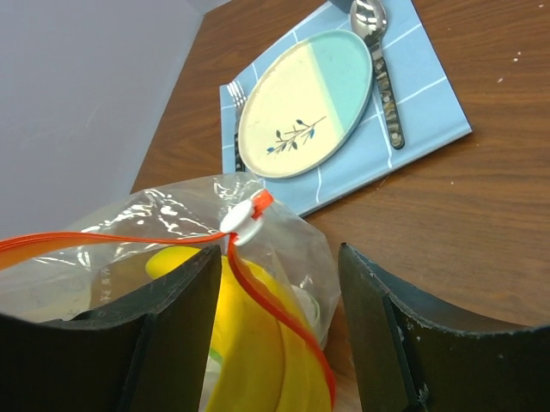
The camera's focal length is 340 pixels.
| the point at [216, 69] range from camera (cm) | 64.0 |
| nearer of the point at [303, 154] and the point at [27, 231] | point at [303, 154] |
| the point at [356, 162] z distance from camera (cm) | 35.0 |
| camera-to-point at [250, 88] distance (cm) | 52.2 |
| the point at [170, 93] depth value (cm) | 76.2 |
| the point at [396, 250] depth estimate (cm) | 29.6 |
